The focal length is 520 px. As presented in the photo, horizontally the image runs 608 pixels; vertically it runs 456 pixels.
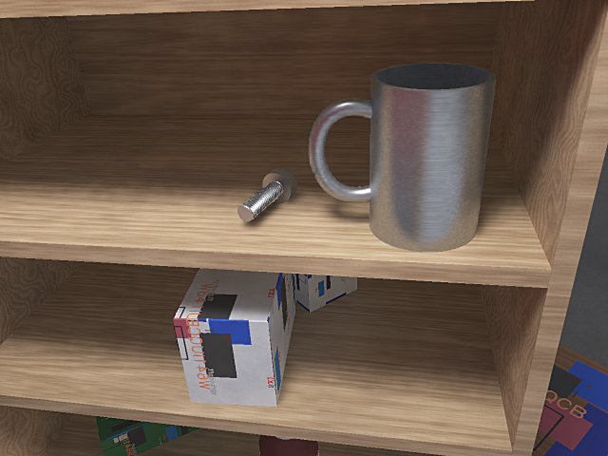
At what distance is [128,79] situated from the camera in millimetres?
570

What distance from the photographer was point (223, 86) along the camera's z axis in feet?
1.82

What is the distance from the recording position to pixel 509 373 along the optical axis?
0.37m

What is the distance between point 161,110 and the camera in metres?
0.58

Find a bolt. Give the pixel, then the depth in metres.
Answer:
(274, 190), 0.352 metres

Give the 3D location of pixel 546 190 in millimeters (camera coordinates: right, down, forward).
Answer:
(138, -21, 297)

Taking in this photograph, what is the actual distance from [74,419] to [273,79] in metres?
0.43

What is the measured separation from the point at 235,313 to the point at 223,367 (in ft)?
0.15

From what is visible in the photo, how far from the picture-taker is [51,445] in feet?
1.82

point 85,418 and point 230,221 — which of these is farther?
point 85,418

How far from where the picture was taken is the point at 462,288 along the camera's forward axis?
0.52 metres

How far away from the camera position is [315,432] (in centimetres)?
37.8

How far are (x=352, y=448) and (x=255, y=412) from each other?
0.19m

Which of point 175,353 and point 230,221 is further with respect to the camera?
point 175,353

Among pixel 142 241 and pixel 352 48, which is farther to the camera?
pixel 352 48

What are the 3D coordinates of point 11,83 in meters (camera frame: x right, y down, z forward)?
(-0.267, -0.132, 0.476)

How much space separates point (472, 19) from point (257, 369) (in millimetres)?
367

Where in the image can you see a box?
(236, 335)

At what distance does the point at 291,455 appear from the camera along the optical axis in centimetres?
43.5

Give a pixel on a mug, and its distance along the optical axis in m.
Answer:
[418, 153], 0.275 m
